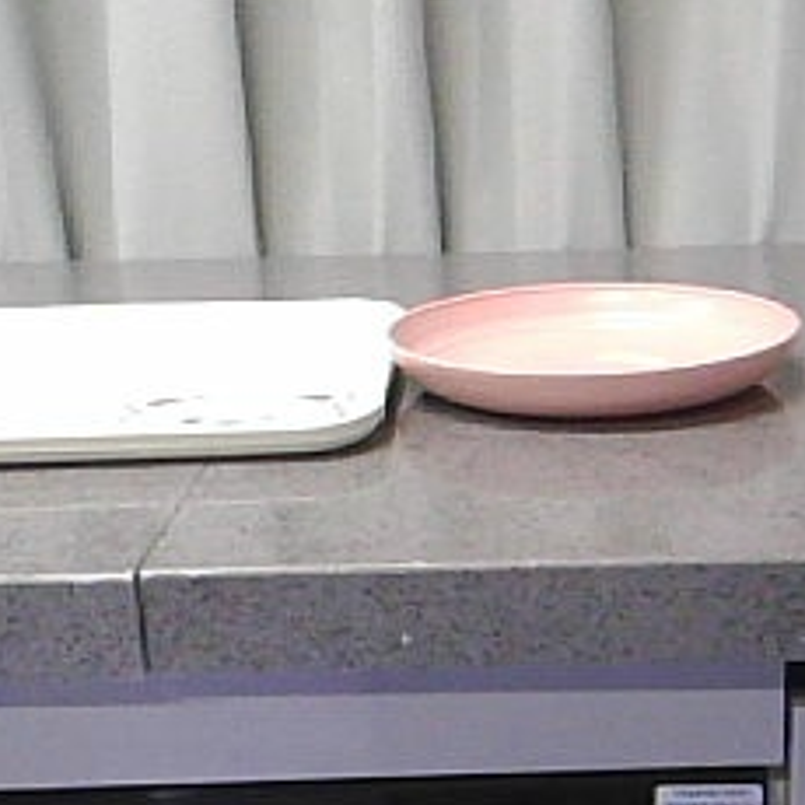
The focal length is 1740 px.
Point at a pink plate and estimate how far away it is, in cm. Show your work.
Pixel: (666, 327)
Opposite edges: (397, 351), (785, 351)
Apparent size = 785 − 397 = 388 px
Actual size ≈ 19.1 cm
Depth = focal length × actual size ÷ apparent size = 1740 × 19.1 ÷ 388 = 85.7 cm
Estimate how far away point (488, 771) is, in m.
0.643
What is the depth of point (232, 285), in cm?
111.7
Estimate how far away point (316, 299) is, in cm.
106.2
